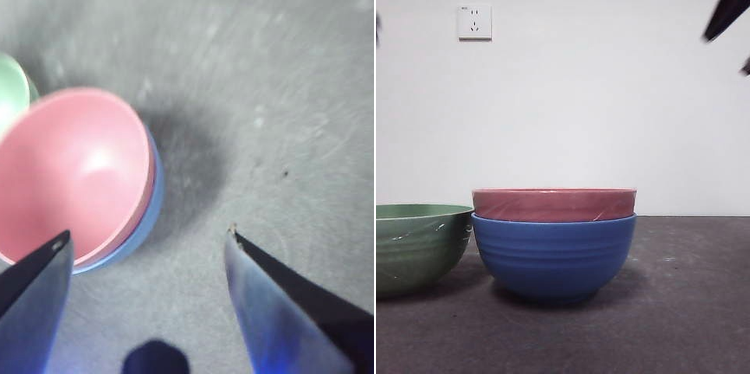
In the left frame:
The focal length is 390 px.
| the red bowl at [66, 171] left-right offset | Left 8 centimeters. |
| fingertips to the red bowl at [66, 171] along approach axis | 24 centimeters. |
